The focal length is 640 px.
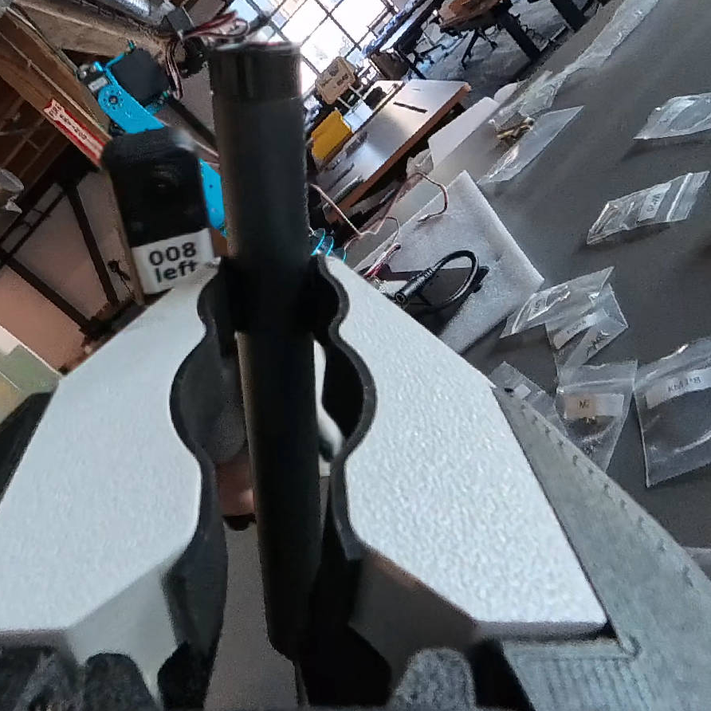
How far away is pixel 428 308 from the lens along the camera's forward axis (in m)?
0.472

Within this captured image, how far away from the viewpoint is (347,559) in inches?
2.88

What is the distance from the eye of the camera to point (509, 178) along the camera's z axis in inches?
22.44

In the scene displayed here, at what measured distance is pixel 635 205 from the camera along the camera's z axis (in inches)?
15.44

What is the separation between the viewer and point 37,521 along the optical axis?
7.2 centimetres

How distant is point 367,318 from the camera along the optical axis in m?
0.111

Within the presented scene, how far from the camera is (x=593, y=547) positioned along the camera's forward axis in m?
0.077

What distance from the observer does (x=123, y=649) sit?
0.067 meters

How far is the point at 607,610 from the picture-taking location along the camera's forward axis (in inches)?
2.77
